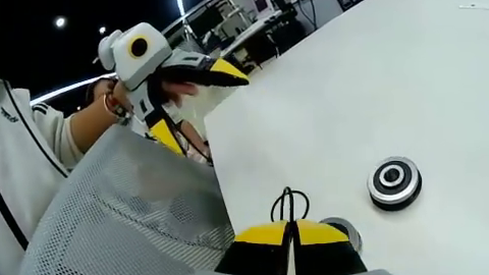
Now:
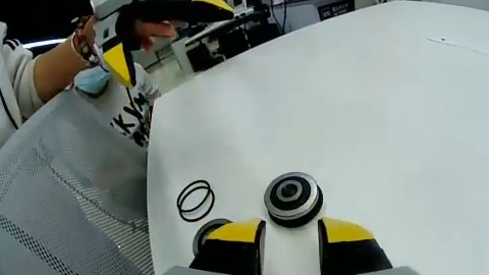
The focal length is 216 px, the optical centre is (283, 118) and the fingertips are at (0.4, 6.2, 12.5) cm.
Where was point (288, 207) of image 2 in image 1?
[393, 191]
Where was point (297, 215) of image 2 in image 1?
[402, 199]
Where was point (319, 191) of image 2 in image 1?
[418, 174]
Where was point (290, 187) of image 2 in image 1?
[392, 172]
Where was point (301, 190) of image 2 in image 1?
[402, 174]
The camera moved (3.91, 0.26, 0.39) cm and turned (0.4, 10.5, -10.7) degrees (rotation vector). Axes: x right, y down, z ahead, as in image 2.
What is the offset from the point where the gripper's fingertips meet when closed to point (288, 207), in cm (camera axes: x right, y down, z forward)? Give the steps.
Same point in image 1: (393, 191)
Lens distortion: too large to triangulate
Depth ≈ 14.4 cm
Right of the camera ≈ 0.4 cm
Down from the camera ≈ 6.3 cm
Offset = (right, down, depth) − fingertips = (0.4, 6.3, 14.4) − (0.4, 6.2, 12.5) = (0.0, 0.1, 1.9) cm
If I closed now, would that point be between the fingertips? no
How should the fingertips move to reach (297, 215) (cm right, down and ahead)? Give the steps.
Same point in image 1: (402, 199)
Lens distortion: too large to triangulate
Depth ≈ 13.9 cm
Right of the camera ≈ 1.0 cm
Down from the camera ≈ 6.7 cm
Offset = (right, down, depth) − fingertips = (1.0, 6.7, 13.9) − (0.4, 6.2, 12.5) = (0.6, 0.5, 1.4) cm
If I closed now, would that point be between the fingertips? maybe
